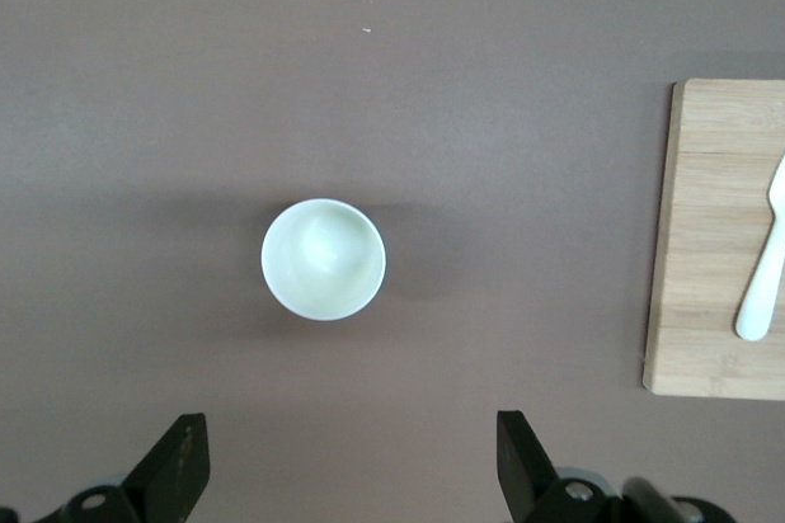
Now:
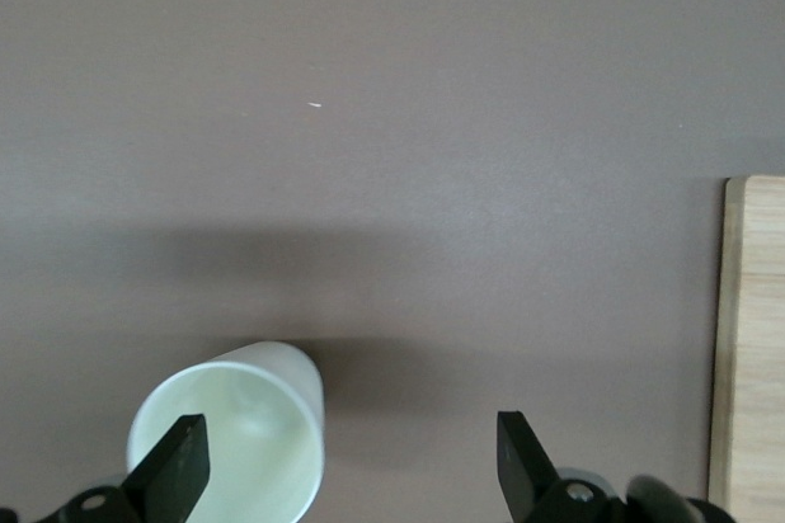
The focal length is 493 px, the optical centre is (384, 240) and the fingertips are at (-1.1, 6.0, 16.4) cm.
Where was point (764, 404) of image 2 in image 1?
[689, 246]
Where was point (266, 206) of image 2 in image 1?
[331, 107]
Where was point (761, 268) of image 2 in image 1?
[693, 148]
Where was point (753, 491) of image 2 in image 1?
[678, 307]
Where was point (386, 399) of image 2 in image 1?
[420, 246]
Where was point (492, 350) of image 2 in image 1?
[497, 213]
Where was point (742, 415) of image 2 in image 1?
[673, 254]
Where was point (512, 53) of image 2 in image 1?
out of view
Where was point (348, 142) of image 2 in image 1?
[391, 58]
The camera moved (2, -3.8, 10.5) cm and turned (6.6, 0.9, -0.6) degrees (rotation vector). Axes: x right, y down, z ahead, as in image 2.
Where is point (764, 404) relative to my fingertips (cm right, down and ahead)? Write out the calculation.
Same point in image 1: (689, 246)
Lens distortion: small
With the camera's turn undone = (689, 246) rotated by (-6.6, -0.9, 0.6) degrees = (681, 306)
Shift in y = 306 - 404 = -98 px
Pixels from centre = 306 - 240 = 66 px
Depth = (focal length * move down - pixels from centre * move ahead) / shift = (493 * (-3.8) - 66 * 10.5) / (-98) = (-1873.4 - 693) / (-98) = -2566.4 / (-98) = 26.2 cm
Right of the camera: about 20.5 cm
Down from the camera: about 8.8 cm
Offset = (right, down, depth) - fingertips = (20.5, 8.8, 26.2) - (-1.1, 6.0, 16.4) = (21.6, 2.8, 9.8) cm
Would the fingertips close on that exact spot? no
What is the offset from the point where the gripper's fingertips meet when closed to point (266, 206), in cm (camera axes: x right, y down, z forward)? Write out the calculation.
Same point in image 1: (331, 107)
Lens distortion: small
With the camera's turn undone = (331, 107) rotated by (-6.6, -0.9, 0.6) degrees = (326, 166)
Shift in x = 326 - 266 = 60 px
Pixels from centre = 326 - 384 = -58 px
Depth = (focal length * move right - pixels from centre * move ahead) / shift = (493 * 2 - (-58) * 10.5) / 60 = (986 - (-609)) / 60 = 1595 / 60 = 26.6 cm
Right of the camera = (x - centre x) * depth / focal length = (266 - 384) * 26.6 / 493 = -6.4 cm
Down from the camera = (y - centre y) * depth / focal length = (206 - 240) * 26.6 / 493 = -1.8 cm
Offset = (right, down, depth) - fingertips = (-6.4, -1.8, 26.6) - (-1.1, 6.0, 16.4) = (-5.3, -7.8, 10.2) cm
Would the fingertips close on that exact spot? no
